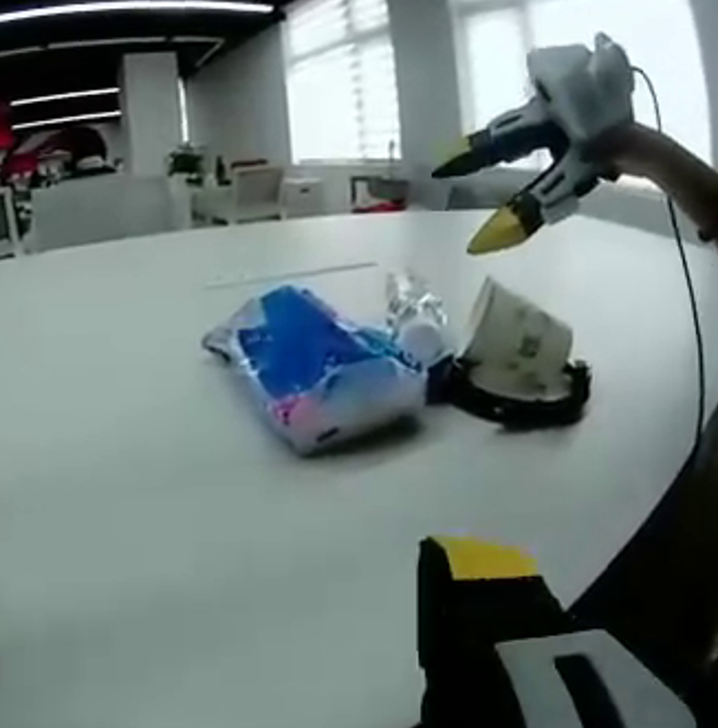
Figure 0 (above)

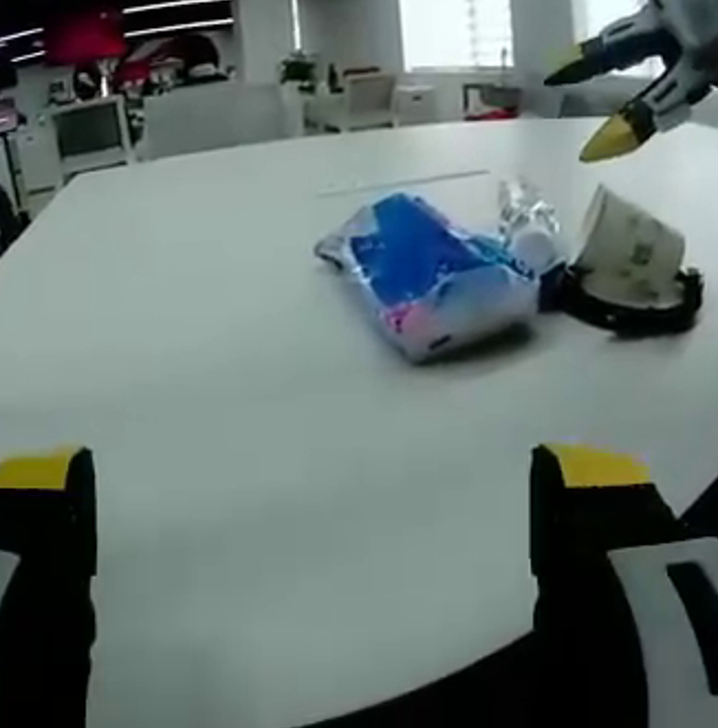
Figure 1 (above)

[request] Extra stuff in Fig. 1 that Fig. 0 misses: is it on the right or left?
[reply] left
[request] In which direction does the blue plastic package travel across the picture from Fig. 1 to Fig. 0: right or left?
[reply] left
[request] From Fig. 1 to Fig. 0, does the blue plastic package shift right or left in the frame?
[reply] left
